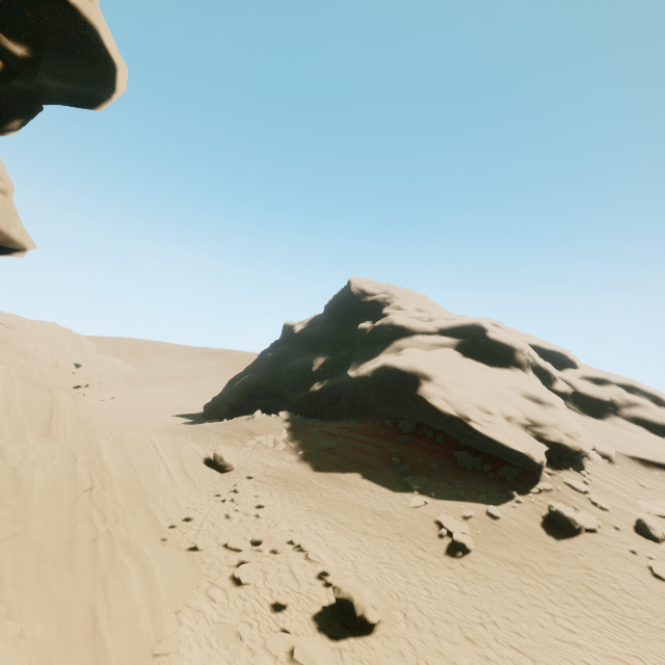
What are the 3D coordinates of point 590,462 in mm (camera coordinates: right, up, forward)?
(16745, -8457, 21562)

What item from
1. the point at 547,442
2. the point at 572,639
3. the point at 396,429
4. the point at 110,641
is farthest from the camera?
the point at 396,429

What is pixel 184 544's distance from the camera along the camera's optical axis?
12.2m

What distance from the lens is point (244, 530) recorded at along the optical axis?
45.1 feet

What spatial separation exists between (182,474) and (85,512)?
8.95 metres

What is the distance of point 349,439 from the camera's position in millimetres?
24109

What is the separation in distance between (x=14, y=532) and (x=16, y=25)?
9.94 metres

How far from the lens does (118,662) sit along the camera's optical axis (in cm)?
670

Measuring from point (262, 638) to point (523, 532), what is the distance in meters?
12.0

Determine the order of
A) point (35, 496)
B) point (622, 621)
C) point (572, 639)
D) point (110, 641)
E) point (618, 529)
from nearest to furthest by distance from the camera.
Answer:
point (110, 641) → point (35, 496) → point (572, 639) → point (622, 621) → point (618, 529)

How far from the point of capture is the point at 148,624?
790 centimetres

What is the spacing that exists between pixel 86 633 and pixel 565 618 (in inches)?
517

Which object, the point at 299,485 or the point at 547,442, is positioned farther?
the point at 547,442

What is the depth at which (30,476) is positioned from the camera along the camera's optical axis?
8828 millimetres

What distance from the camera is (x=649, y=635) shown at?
32.8 ft

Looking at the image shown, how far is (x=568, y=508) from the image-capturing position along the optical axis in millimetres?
16359

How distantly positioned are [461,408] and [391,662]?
48.4ft

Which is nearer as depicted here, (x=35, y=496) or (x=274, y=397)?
(x=35, y=496)

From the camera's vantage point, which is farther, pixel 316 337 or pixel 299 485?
pixel 316 337

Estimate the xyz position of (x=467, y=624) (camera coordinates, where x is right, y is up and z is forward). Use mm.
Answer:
(3901, -8481, 9641)

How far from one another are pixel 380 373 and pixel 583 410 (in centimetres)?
1825

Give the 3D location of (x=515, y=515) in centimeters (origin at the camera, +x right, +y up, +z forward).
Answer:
(859, -859, 1558)

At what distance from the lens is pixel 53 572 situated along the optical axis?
751 cm
